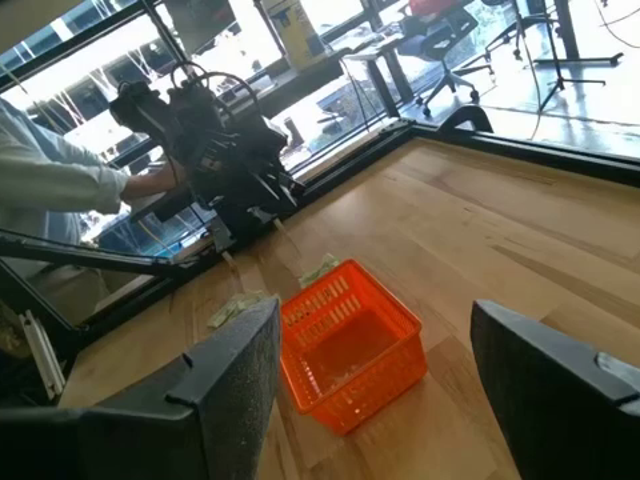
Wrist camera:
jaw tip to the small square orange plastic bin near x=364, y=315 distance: 14.0 inches.
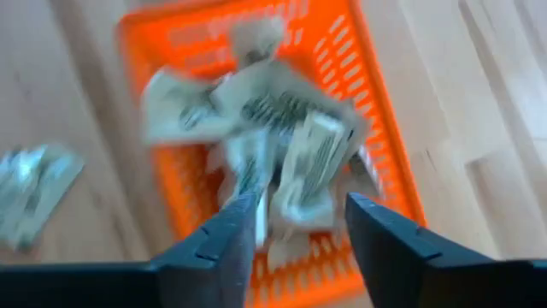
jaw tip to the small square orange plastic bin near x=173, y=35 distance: 4.1 inches.
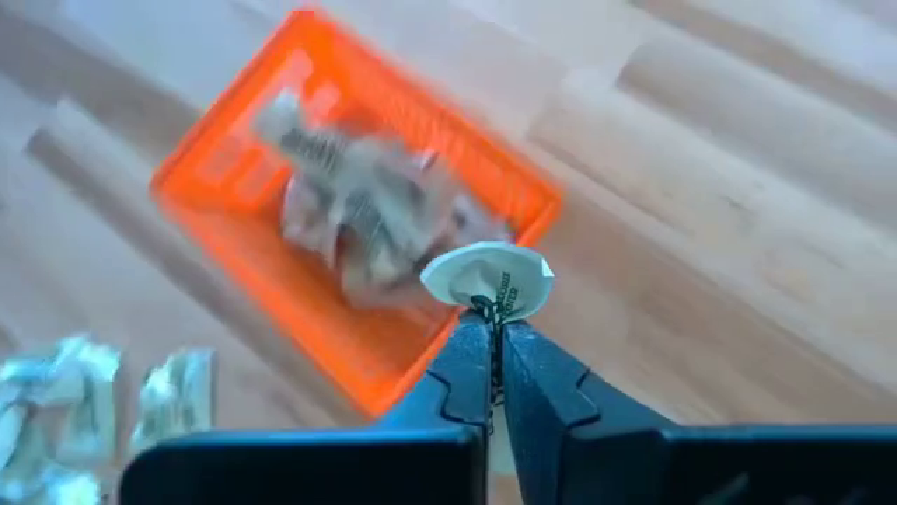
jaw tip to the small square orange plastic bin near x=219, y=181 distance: 7.1 inches.
